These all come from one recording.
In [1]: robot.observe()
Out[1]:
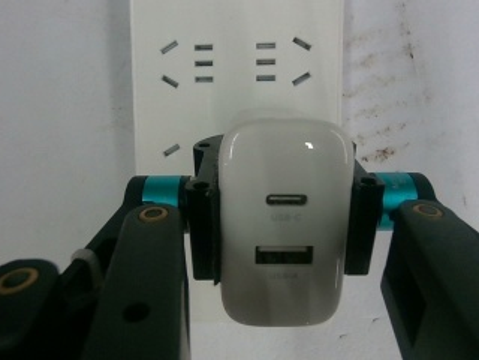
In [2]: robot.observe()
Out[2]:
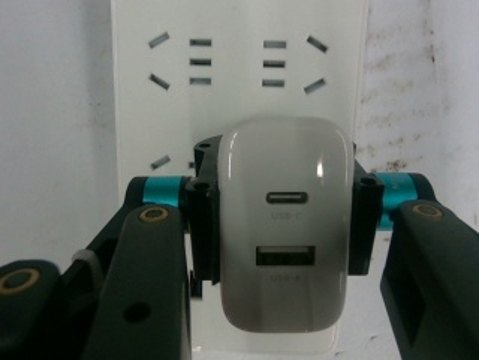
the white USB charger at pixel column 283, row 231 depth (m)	0.081
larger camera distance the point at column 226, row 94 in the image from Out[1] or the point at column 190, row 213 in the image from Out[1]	point at column 226, row 94 in the image from Out[1]
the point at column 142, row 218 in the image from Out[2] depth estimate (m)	0.072
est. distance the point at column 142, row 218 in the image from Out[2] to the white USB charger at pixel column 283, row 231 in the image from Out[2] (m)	0.034
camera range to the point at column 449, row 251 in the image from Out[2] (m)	0.060
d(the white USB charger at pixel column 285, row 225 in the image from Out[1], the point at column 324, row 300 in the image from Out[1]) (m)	0.024
